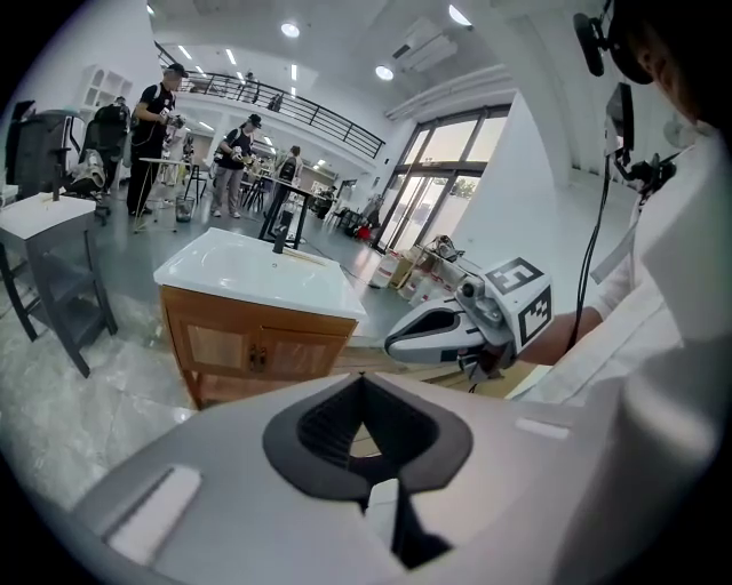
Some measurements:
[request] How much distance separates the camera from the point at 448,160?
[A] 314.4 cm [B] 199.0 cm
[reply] [A] 314.4 cm
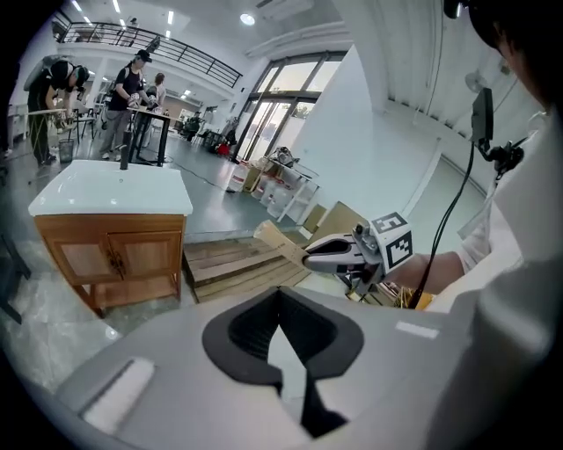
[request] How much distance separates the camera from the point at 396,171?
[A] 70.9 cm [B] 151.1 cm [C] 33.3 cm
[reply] [B] 151.1 cm
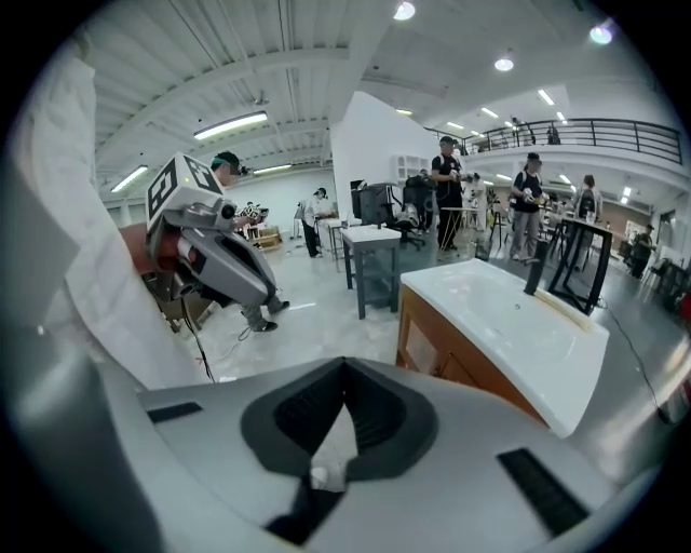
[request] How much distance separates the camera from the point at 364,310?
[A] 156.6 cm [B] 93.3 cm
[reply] [A] 156.6 cm
